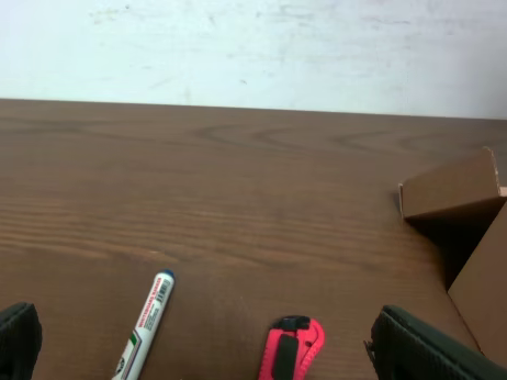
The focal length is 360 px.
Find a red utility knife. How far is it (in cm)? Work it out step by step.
Position in the image: (295, 334)
Edges: (265, 352), (311, 362)
Apparent size = sqrt((311 - 265)^2 + (362 - 352)^2) = 47 px
True size ≈ 3.1 cm
Distance from the camera = focal length * true size / apparent size = 360 * 3.1 / 47 = 23.7 cm
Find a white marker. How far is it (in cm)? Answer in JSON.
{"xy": [130, 366], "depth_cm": 22.3}
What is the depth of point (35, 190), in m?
0.396
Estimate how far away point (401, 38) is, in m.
0.505
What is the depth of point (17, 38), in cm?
54.7
